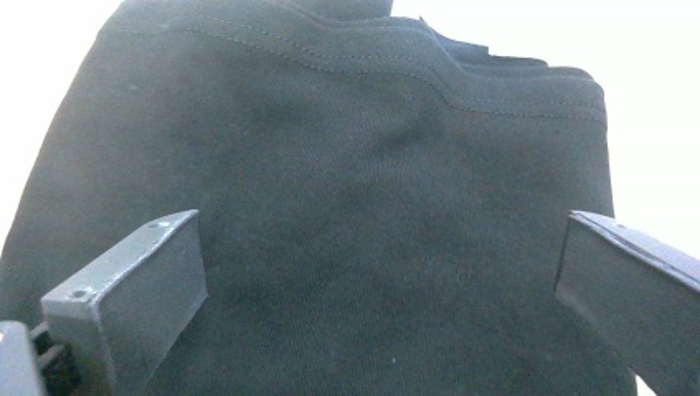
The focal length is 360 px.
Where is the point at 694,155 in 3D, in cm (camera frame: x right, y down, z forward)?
(14.3, -1.8, 14.7)

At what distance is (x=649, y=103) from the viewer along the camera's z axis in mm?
159

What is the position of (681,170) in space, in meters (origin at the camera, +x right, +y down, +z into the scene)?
(0.135, -0.011, 0.144)

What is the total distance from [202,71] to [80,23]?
0.298 ft

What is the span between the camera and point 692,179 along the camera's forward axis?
142 mm

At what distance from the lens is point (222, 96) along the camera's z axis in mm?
115

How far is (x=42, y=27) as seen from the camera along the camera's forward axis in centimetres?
15.7

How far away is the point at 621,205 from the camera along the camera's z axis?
0.440 feet

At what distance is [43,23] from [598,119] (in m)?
0.232

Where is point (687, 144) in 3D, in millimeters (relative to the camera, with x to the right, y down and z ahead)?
(143, -23, 150)

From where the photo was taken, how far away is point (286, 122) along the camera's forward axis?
0.371ft

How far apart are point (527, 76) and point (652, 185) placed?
66 mm

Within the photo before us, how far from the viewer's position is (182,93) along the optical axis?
4.55 inches

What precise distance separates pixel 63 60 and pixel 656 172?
0.250 metres

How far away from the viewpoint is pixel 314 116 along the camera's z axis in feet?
0.372

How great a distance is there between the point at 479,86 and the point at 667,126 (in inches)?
3.65

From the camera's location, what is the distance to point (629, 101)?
0.160 m
